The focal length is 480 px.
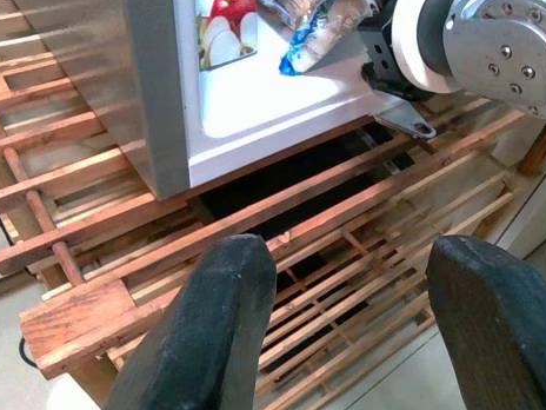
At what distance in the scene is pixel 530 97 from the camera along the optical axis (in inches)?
7.62

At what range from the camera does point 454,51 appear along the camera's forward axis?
21.7cm

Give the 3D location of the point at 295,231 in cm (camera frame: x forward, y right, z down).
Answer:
(31.6, 1.6, 1.8)

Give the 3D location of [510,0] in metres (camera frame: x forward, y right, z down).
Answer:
(0.178, 0.093, -0.081)

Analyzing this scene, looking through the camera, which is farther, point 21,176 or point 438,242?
point 21,176

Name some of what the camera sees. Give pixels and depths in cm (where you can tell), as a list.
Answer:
- wooden slatted pallet [319,239]
- juice carton [213,8]: 31.5 cm

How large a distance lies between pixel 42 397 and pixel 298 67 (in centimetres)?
76.0

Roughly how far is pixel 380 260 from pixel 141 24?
40.6 cm

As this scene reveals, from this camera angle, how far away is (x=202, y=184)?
1.079 ft

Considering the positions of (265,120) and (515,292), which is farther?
(265,120)

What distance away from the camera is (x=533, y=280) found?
69 mm

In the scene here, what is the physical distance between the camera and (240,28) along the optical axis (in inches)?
13.30

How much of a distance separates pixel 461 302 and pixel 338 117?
0.946 feet

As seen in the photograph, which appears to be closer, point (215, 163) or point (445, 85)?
point (445, 85)

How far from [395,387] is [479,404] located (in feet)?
2.889

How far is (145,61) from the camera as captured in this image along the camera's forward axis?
0.760ft

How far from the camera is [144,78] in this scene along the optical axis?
23.7 centimetres

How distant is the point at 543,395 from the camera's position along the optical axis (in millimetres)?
56
